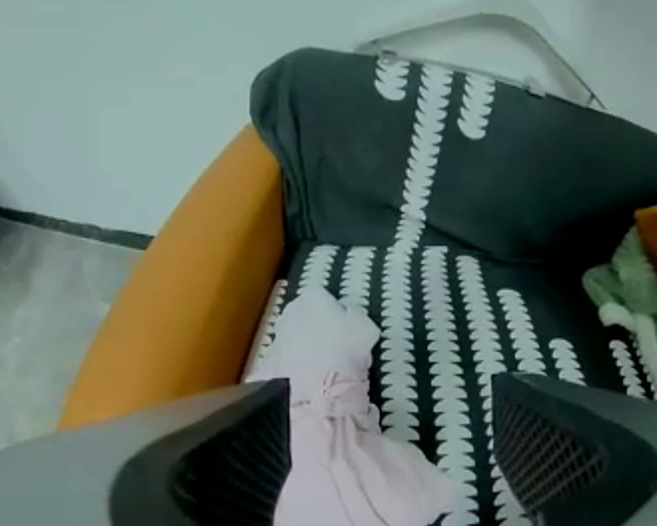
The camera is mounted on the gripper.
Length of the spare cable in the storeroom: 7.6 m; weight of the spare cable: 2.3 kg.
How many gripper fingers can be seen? Two gripper fingers can be seen.
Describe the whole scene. A chair or sofa with an orange-yellow side and a dark cover patterned in white stands against a pale wall. A pale pink cloth lies on the seat, and something light green is at the right edge. Parts of a gripper show at the bottom of the view.
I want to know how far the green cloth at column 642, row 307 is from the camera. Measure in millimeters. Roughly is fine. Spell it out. three hundred fifty-one millimetres
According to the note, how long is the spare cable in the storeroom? 7.6 m
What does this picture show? It shows a gripper reaching towards a pale pink cloth on a seat with a dark, white-patterned cover.
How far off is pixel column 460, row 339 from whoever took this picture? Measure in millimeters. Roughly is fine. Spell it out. four hundred one millimetres
